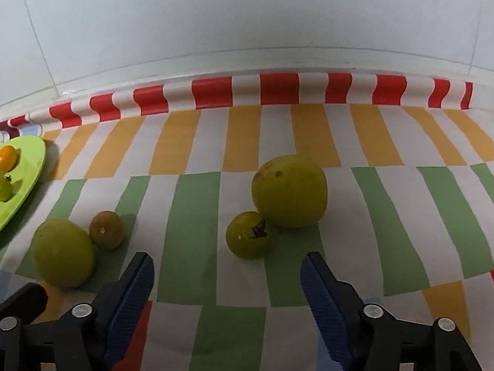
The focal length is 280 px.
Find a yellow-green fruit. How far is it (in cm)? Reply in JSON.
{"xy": [288, 189], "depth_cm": 15.5}
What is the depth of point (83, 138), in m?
0.311
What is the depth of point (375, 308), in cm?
7.2
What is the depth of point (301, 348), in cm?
12.6
